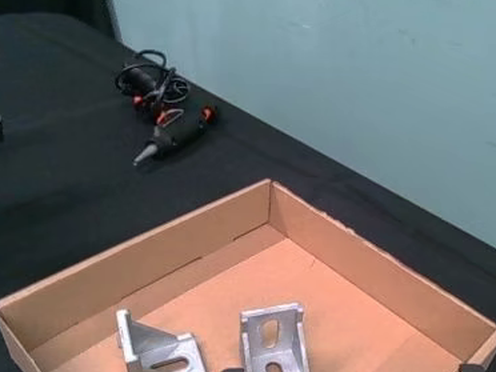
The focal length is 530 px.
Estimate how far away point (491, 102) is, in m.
0.655
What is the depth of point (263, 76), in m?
0.929
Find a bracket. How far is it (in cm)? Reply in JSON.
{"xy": [284, 355], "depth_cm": 30.4}
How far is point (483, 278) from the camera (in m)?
0.393
